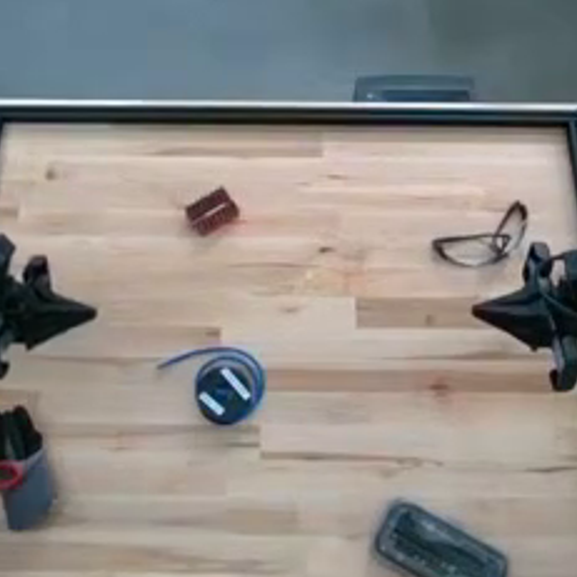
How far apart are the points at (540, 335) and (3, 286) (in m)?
0.587
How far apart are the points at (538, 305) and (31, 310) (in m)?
0.544
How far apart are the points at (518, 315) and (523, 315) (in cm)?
0.5
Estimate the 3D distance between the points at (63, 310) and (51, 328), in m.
0.025
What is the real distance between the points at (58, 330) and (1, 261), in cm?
10.0
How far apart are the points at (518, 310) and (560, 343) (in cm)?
6.7
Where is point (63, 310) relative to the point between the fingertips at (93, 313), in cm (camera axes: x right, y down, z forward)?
-2.9, -0.4, -1.4
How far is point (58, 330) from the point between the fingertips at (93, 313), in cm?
4.2
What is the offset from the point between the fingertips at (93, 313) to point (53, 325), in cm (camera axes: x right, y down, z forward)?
-4.2, 1.3, -0.8
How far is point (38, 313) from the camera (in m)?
0.852
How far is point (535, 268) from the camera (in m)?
0.930
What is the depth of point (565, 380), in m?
0.819
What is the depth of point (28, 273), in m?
0.926
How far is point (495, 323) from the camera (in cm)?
88.6
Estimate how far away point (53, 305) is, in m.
0.865
